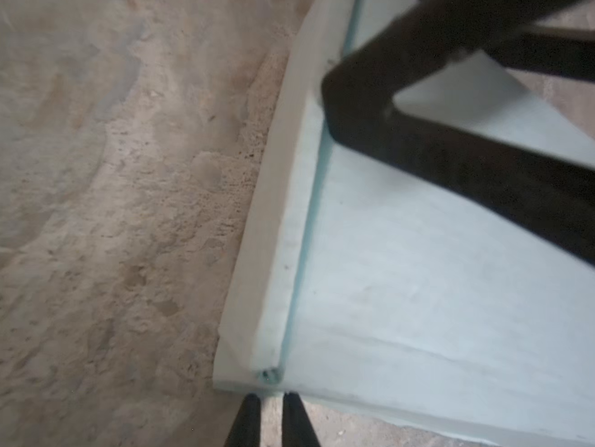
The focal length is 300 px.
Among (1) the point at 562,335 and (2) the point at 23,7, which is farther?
(1) the point at 562,335

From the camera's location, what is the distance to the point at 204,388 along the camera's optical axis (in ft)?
0.31

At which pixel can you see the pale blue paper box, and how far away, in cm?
[437, 297], 9.0 cm

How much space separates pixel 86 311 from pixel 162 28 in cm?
8.7

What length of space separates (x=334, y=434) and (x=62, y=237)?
0.11 metres

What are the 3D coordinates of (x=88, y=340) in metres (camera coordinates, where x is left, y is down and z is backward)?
(0.060, 0.031, -0.081)

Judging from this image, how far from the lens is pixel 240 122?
10.8 cm

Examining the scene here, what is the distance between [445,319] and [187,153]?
93 mm

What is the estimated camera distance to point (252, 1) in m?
0.12

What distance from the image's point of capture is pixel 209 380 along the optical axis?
0.10 meters

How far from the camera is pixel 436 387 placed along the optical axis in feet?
0.29

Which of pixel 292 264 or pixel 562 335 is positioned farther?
pixel 562 335

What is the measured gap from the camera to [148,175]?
0.305ft

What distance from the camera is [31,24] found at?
8.3 centimetres

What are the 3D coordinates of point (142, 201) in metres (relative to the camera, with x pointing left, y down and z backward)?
(0.049, -0.006, -0.091)

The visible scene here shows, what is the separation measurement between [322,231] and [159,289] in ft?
0.18

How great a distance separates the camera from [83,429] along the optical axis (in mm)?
78
